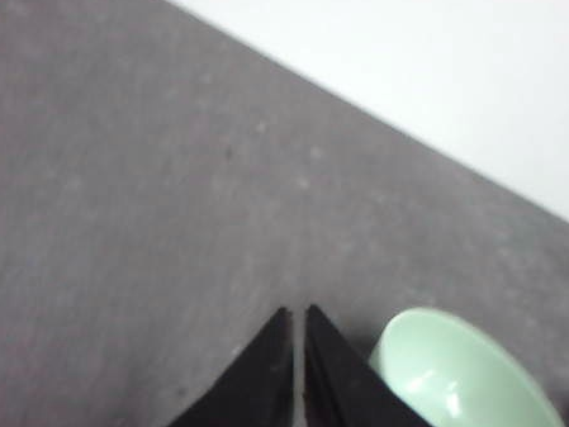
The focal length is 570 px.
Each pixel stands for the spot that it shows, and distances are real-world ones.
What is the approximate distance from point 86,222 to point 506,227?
0.550 metres

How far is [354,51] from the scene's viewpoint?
72.7 cm

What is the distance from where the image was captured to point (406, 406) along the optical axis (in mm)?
83

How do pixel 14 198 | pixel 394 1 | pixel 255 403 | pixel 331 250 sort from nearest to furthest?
pixel 255 403 < pixel 14 198 < pixel 331 250 < pixel 394 1

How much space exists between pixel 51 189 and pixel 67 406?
0.144 meters

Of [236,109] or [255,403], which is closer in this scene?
[255,403]

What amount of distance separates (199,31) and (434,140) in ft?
1.165

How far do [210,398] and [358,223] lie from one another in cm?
45.0

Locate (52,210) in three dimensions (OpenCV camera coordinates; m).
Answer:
(-0.136, -0.002, 0.343)

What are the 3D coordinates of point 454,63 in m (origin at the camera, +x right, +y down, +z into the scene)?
(0.222, -0.196, 0.741)

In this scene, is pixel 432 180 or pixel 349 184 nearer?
pixel 349 184

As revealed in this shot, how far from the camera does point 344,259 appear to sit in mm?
473

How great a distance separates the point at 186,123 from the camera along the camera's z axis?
1.645 ft

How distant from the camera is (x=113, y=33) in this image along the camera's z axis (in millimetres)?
555

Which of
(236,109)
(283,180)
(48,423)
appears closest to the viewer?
(48,423)

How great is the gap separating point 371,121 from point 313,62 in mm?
111

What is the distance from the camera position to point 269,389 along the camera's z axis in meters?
0.089

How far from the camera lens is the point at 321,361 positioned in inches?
3.80

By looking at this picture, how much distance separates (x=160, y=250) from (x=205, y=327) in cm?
6.1

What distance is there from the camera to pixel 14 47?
0.449 m

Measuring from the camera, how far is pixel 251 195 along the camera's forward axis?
1.540 feet

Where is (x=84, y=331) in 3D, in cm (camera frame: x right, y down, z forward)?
(-10.0, 5.9, 29.5)

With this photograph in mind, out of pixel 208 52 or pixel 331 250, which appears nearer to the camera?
pixel 331 250
